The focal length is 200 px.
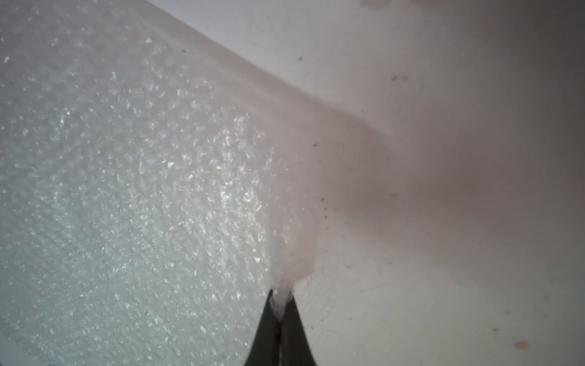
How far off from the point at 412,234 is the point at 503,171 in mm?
60

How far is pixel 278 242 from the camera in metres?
0.142

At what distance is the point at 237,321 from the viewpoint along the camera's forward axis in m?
0.160

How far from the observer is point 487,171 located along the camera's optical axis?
0.394 feet

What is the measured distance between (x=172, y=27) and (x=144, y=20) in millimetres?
18

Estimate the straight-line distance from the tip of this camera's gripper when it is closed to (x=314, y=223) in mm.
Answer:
53

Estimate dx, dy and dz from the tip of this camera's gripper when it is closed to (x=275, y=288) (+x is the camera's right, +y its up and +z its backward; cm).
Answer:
(-0.8, -2.1, -5.6)

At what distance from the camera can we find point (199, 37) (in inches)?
4.75

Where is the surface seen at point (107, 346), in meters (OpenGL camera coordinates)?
(-0.158, -0.135, -0.181)

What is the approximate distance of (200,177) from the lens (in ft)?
0.452

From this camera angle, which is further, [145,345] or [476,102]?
[145,345]

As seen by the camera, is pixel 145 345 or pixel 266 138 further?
pixel 145 345

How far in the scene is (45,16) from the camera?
129 millimetres

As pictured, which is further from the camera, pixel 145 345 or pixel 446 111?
pixel 145 345

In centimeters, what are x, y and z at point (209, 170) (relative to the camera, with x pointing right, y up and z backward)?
(-5.0, 0.8, -13.6)

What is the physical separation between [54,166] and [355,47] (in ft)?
0.721

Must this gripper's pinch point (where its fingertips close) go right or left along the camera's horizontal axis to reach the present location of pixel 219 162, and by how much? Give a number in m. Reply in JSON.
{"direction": "left", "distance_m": 0.044}

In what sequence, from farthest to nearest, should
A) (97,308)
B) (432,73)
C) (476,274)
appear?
(97,308) > (476,274) > (432,73)

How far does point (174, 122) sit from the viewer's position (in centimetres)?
13.2

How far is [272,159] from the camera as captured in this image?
0.429 feet

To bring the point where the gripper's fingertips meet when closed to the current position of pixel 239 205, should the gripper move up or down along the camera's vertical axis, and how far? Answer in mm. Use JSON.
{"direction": "up", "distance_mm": 37}

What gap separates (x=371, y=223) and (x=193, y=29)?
155 mm

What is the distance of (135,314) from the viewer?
0.553ft

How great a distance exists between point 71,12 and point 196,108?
3.69 inches

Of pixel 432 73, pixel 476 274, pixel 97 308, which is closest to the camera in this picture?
pixel 432 73

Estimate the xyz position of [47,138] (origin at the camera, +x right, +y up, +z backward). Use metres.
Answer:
(-0.169, 0.029, -0.146)

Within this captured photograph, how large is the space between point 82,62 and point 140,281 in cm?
14.9
